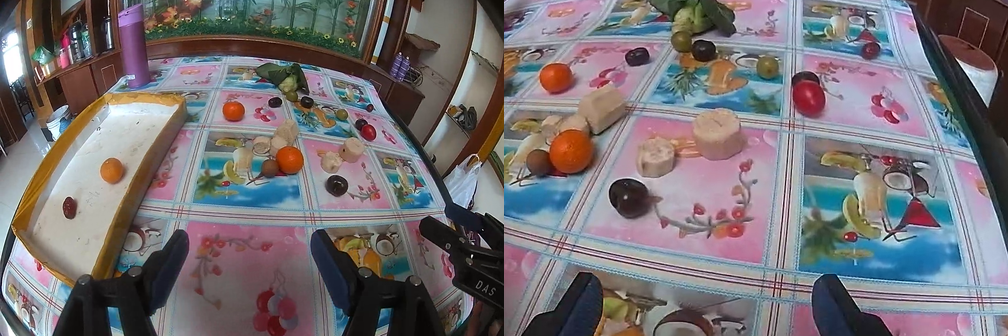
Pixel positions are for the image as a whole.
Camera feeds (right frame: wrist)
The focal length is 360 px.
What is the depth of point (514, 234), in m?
0.233
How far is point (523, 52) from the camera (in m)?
0.435
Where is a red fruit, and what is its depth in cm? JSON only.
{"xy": [808, 97], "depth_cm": 29.3}
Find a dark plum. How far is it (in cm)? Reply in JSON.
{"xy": [628, 197], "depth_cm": 22.9}
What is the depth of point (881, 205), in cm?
23.7
